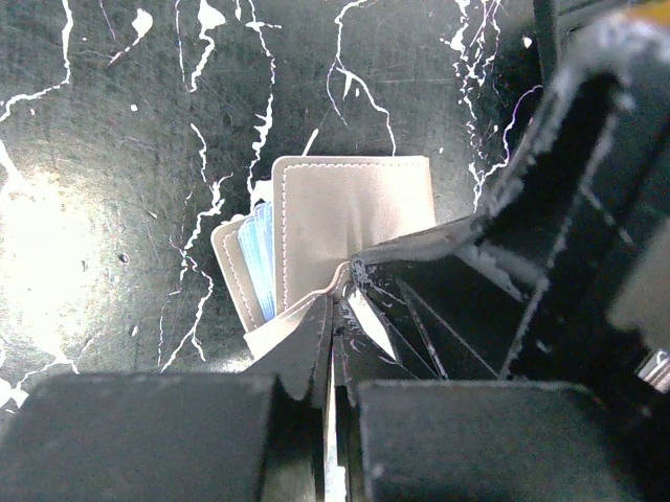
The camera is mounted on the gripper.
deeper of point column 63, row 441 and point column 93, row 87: point column 93, row 87
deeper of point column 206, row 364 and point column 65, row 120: point column 206, row 364
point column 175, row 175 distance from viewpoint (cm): 13.9
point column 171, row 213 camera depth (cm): 14.1
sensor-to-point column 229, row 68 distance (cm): 13.8
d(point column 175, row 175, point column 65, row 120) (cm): 3.5
